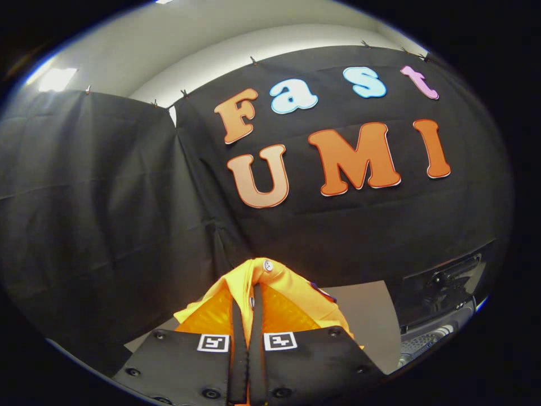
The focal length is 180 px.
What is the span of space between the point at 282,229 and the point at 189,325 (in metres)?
0.921

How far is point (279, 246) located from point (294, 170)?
48.1cm

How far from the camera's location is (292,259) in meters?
0.997

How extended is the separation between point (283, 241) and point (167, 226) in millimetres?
636

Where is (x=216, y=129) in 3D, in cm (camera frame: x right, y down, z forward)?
(-32.6, -53.6, 104.0)

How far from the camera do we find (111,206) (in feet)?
1.966

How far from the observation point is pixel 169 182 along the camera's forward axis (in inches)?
36.58

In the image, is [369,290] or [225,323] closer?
[225,323]

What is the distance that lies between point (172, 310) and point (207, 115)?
137.4 centimetres

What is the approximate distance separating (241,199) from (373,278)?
910mm

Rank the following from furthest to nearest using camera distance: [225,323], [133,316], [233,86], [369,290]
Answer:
[233,86] > [133,316] > [369,290] > [225,323]

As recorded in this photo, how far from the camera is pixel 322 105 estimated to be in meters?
0.784

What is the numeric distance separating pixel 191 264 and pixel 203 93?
1329mm

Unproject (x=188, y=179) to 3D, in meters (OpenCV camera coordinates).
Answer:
(-0.494, -0.173, 1.037)

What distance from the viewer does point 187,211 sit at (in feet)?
3.196

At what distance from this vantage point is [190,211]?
0.992 m

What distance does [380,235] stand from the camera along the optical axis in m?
0.767

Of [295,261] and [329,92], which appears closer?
[329,92]

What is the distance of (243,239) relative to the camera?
1.142m

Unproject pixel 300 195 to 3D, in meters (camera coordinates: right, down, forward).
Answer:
(0.147, -0.044, 0.905)

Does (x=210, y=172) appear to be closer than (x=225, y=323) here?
No

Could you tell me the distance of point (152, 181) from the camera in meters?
0.836

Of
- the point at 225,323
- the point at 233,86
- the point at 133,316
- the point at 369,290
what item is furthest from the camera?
the point at 233,86
